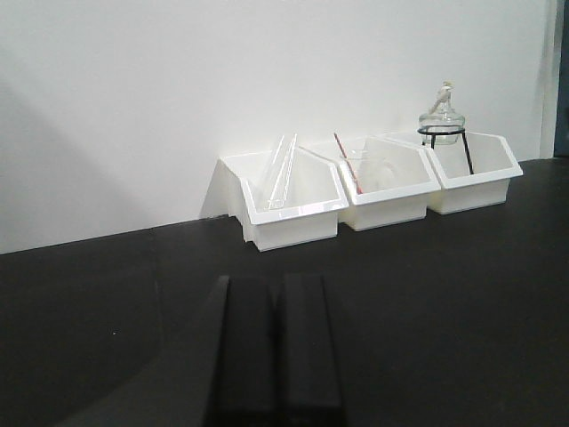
The spot at (107,324) is less than 0.8 metres from camera, true?
yep

Which one's nearer, the spot at (355,341) or the spot at (396,92)? Tell me briefly.
Looks like the spot at (355,341).

What is the depth value of the spot at (203,233) (m)? Tell me briefly.
Depth: 0.763 metres.

How far apart are the spot at (355,341) and the spot at (236,178) in real space, point to point (m)? Tell me briefly.
Around 0.606 metres, point to point.

What's the z-distance of the spot at (210,275) from the camera (m)? Tell me briefly.
About 0.608 metres from the camera.

What distance is the spot at (236,178) from the camera at (m)? Tell me briefly.
0.689 metres, roughly.

For this image, determine the depth of the spot at (193,402). Use m. Answer in a sentence.
I'd say 0.066 metres.

